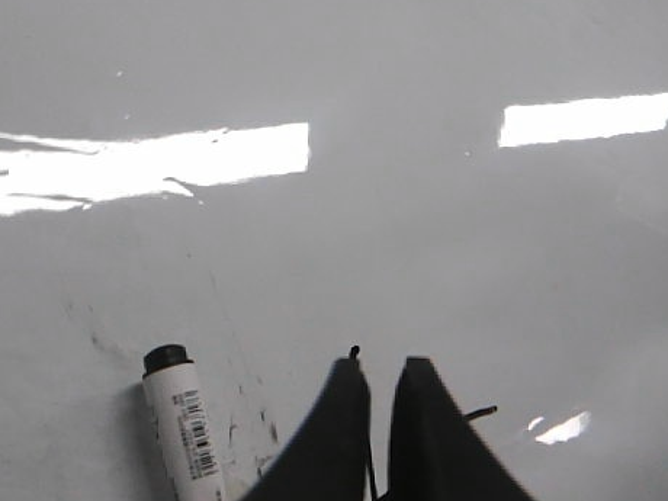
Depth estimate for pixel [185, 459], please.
Approximately 22.4 cm.
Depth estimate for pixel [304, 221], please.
Approximately 29.0 cm.
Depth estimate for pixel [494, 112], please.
Approximately 36.3 cm.
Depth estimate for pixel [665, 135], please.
Approximately 42.6 cm.
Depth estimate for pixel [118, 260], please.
Approximately 25.2 cm.
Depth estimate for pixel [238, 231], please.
Approximately 27.5 cm.
